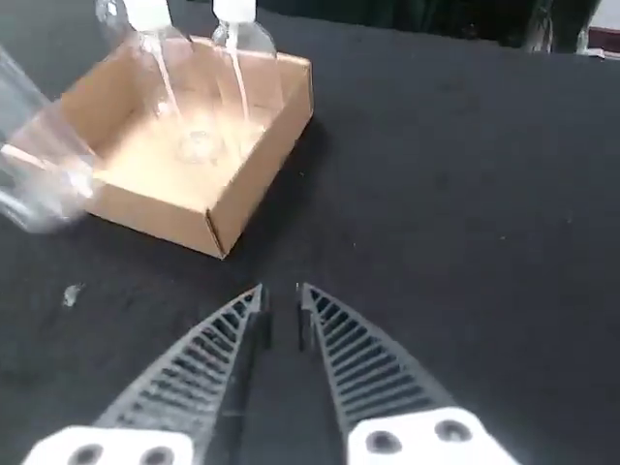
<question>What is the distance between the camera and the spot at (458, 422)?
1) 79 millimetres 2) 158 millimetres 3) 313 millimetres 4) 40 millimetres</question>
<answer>1</answer>
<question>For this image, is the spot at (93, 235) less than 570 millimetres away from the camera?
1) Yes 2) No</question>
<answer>1</answer>
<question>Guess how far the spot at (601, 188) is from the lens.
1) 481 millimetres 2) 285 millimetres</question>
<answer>2</answer>
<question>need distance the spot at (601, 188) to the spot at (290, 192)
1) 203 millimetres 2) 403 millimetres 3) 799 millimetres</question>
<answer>1</answer>
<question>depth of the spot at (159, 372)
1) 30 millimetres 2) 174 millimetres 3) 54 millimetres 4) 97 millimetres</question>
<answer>4</answer>
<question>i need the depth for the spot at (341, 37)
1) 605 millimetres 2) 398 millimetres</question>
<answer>2</answer>
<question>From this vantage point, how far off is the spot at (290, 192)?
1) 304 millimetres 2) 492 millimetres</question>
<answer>1</answer>
